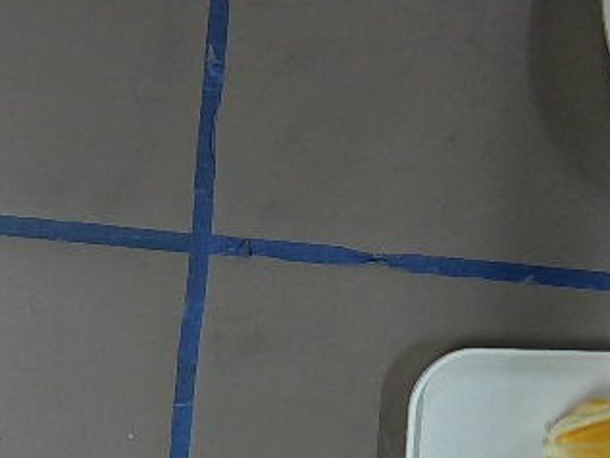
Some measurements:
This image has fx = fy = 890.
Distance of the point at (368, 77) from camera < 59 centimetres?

Yep.

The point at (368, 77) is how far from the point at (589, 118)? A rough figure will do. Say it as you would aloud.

Twelve centimetres.

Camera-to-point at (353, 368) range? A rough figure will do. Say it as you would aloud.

Forty-seven centimetres.

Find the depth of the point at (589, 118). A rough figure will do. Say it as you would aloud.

Forty-eight centimetres.

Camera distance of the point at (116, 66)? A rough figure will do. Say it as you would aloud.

Forty-four centimetres.

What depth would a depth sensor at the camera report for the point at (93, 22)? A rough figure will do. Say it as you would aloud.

Forty-four centimetres.

